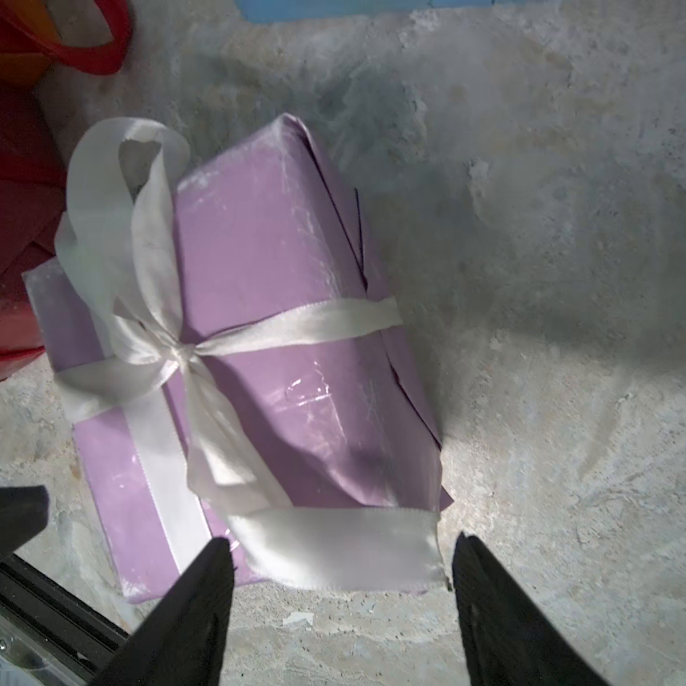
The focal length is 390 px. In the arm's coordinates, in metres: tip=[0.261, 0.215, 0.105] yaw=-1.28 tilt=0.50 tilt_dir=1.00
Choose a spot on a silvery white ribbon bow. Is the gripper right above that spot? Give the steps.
Silvery white ribbon bow: at (368, 549)
Spot straight below the gripper: (359, 516)
Gap right in the picture: about 0.002 m
Gap up in the picture: about -0.009 m
Picture right, in the arm's axes = (cos(yaw), sin(yaw)) = (cos(-1.28), sin(-1.28)) = (0.287, -0.958)
Picture up, in the arm's axes = (-sin(yaw), cos(yaw)) = (0.958, 0.287)
Move = gap right * picture right + gap up * picture up = 0.002 * (0.287, -0.958) + (-0.009) * (0.958, 0.287) = (-0.008, -0.004) m
Goal = tip + move = (0.261, 0.215) + (-0.008, -0.004) = (0.253, 0.211) m
Distance to move = sqrt((-0.008)^2 + (-0.004)^2) = 0.009 m
Lined up (within 0.02 m)? 0.009 < 0.02, so yes
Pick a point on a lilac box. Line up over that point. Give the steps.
Lilac box: at (273, 246)
Spot straight below the gripper: (359, 516)
Gap right in the picture: about -0.030 m
Gap up in the picture: about 0.075 m
Picture right, in the arm's axes = (cos(yaw), sin(yaw)) = (cos(-1.28), sin(-1.28)) = (0.287, -0.958)
Picture up, in the arm's axes = (-sin(yaw), cos(yaw)) = (0.958, 0.287)
Move = gap right * picture right + gap up * picture up = -0.030 * (0.287, -0.958) + 0.075 * (0.958, 0.287) = (0.063, 0.050) m
Goal = tip + move = (0.261, 0.215) + (0.063, 0.050) = (0.324, 0.265) m
Distance to move = sqrt(0.063^2 + 0.050^2) = 0.080 m
Lined up already (within 0.02 m)? 0.080 >= 0.02, so no
